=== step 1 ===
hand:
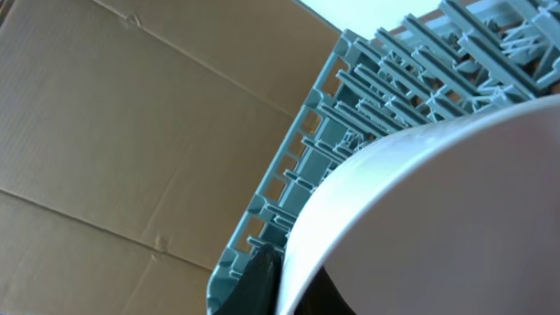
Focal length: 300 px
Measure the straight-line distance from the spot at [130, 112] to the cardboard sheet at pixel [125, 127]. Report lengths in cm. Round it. about 3 cm
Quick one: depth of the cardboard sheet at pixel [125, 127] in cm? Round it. about 57 cm
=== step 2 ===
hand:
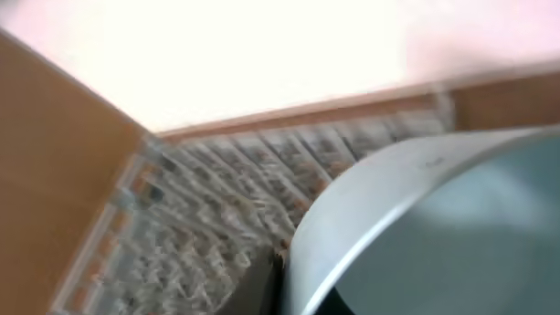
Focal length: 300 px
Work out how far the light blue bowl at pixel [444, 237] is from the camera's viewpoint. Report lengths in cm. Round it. about 12 cm
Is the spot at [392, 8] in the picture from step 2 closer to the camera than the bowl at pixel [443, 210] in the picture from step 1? no
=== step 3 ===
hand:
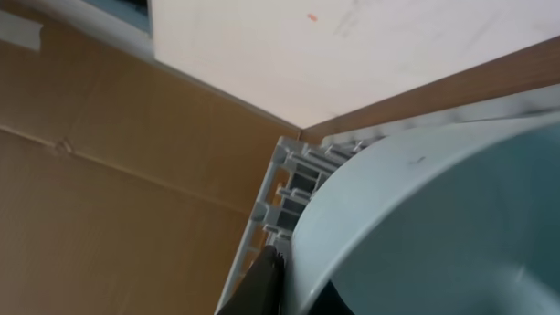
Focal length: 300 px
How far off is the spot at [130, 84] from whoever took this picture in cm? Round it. about 56 cm
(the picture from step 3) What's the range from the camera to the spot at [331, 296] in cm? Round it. about 6 cm
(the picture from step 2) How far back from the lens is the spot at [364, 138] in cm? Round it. about 37 cm
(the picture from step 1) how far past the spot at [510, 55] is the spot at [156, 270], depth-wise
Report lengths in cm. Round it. about 37 cm
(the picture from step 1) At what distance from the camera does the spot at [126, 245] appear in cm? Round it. about 60 cm
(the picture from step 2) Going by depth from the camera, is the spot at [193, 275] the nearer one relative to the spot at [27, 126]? yes
